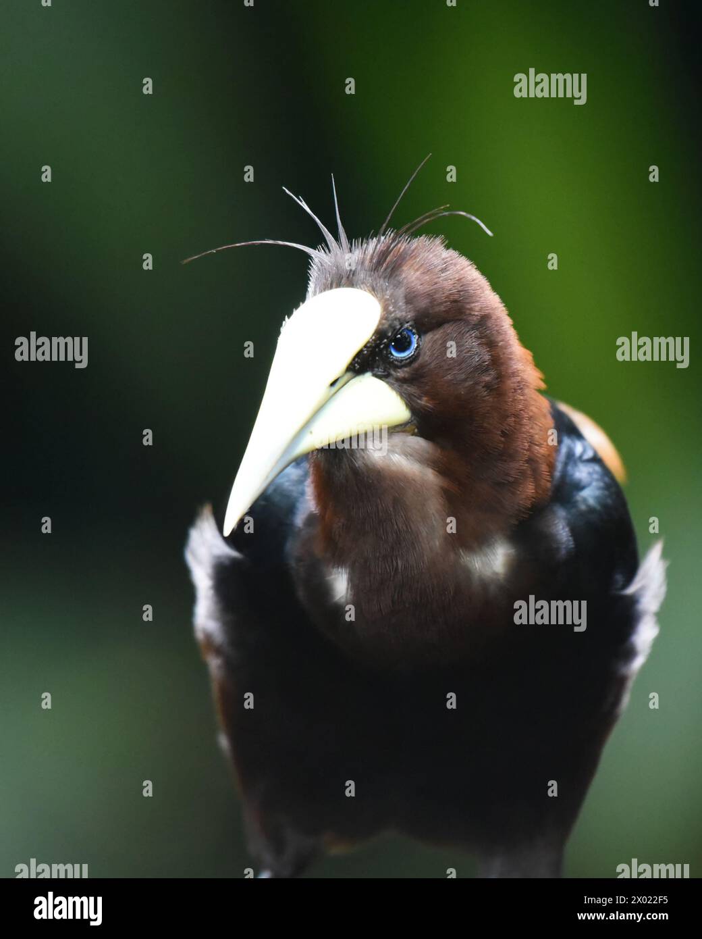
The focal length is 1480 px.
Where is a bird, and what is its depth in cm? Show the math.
Position in the image: (417, 575)
Edges: (417, 169), (428, 840)
Size in the image = √((428 - 417)² + (840 - 169)²) = 671 px
Actual size ≈ 11.5 cm
Distance = focal length × actual size / size in the image = 1480 × 11.5 / 671 = 25.4 cm
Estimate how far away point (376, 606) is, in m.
0.244
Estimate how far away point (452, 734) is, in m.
0.261
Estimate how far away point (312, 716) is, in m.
0.267
